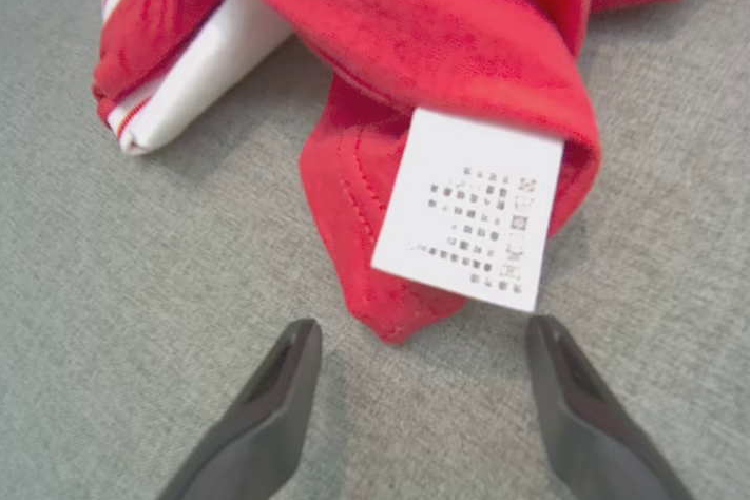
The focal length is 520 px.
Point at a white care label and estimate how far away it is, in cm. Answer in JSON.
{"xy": [468, 208], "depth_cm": 8.7}
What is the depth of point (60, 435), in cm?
13.0
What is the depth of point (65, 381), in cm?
13.4
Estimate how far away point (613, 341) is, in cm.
9.4
